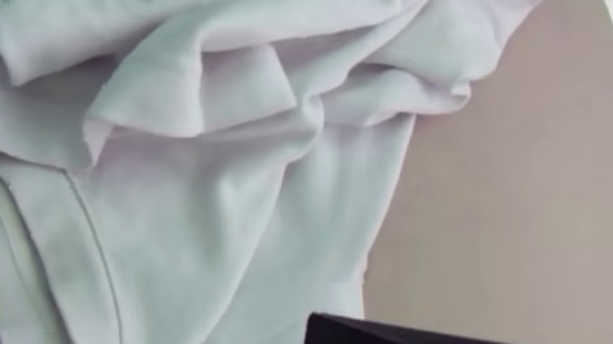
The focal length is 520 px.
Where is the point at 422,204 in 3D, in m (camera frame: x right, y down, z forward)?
(0.063, 0.017, 0.278)

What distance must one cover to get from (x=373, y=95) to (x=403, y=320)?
112 millimetres

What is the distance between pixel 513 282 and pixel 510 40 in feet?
0.595

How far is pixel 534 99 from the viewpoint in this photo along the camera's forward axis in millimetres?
370

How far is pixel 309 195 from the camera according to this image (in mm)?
239

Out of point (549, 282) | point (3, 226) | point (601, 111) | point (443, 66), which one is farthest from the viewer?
point (601, 111)

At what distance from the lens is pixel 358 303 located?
0.238 meters

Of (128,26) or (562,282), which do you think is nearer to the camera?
(128,26)

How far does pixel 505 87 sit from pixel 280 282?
0.751 feet

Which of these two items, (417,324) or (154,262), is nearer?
(154,262)

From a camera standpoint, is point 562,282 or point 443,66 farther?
point 562,282

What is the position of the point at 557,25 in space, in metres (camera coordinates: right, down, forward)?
(0.242, -0.132, 0.434)

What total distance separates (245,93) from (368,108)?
87 mm

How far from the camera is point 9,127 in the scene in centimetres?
16.2

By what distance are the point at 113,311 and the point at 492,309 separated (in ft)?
0.714

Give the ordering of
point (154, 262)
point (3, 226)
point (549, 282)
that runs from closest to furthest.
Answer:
point (3, 226), point (154, 262), point (549, 282)

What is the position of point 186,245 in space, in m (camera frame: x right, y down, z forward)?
(-0.045, 0.028, 0.193)

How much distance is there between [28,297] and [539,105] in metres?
0.361

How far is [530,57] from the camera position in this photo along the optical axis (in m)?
0.386

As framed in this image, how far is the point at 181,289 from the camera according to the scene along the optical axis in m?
0.185

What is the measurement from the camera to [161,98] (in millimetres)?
162

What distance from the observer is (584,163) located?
1.280ft

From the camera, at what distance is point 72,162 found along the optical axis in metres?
0.173
